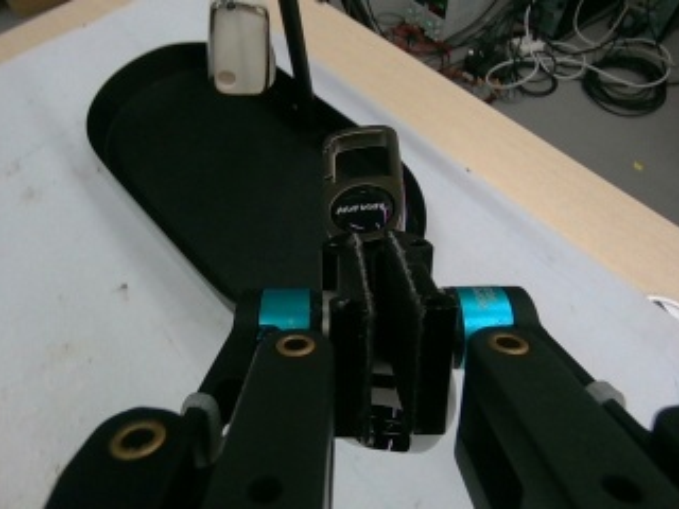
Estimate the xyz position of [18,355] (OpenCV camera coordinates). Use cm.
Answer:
(-20.4, 6.4, 28.4)

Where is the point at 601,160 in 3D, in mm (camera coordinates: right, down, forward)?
(648, -234, 1158)

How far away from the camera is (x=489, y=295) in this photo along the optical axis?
0.088 metres

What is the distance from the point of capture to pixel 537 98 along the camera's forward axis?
1.271 metres

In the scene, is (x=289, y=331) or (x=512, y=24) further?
(x=512, y=24)

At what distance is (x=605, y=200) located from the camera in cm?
35.3

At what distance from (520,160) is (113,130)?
0.334 metres

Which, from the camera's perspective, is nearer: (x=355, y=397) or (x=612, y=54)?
(x=355, y=397)

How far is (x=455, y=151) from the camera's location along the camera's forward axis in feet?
1.238

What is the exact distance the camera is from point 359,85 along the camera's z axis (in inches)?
16.45

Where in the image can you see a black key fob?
(361, 189)

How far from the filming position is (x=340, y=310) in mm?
83

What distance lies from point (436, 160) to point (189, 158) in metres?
0.192

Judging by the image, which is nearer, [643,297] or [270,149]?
[643,297]

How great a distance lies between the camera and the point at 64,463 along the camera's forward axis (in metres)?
0.252

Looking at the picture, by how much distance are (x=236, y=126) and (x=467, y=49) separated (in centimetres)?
121.8

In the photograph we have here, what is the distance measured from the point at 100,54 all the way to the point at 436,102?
1.054 ft

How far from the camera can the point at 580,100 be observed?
4.135 feet
